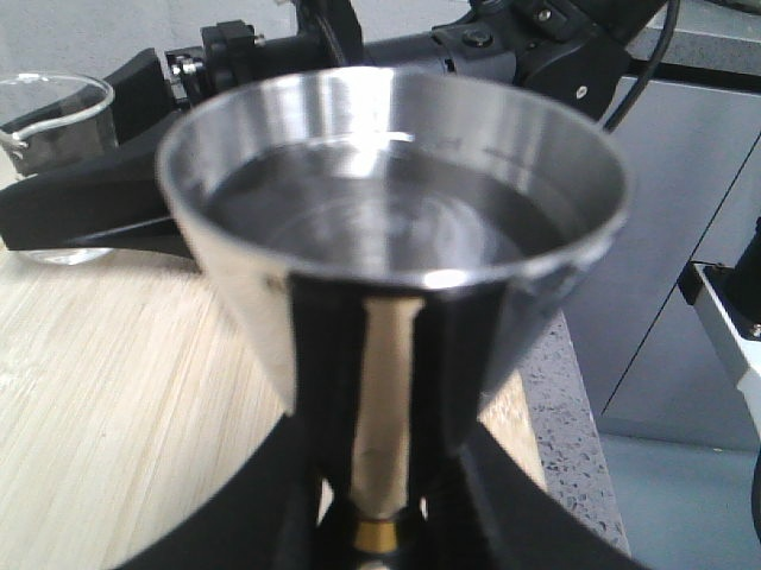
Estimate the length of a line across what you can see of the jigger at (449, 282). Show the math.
Real size ~ 4.8 cm
Edge pixels: (259, 359), (624, 212)
Size in pixels = sqrt((624 - 259)**2 + (359 - 212)**2) = 393 px
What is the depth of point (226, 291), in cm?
6.7
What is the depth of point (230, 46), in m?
0.22
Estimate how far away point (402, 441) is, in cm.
7.6
